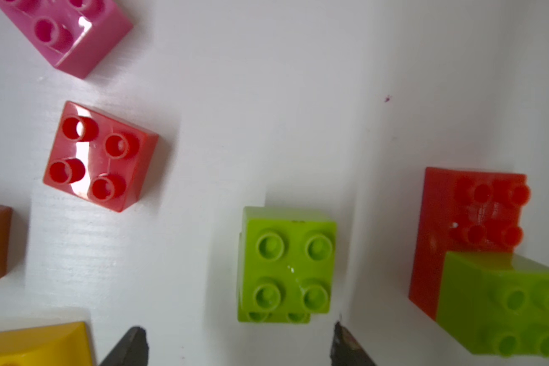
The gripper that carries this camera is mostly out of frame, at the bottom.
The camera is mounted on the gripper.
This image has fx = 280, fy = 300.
**Which one, up or down in the camera frame, makes the tool point straight at the lime green brick? Reply in plain English.**
I'd say up.

**Where does the lime green brick sit laterally compared with the fingertips? Reply in plain English.**
1.9 centimeters to the right, more or less.

**How far ahead of the fingertips is the lime green brick, measured along the gripper's pointing direction? Reply in plain English.**
Close to 2.0 centimeters.

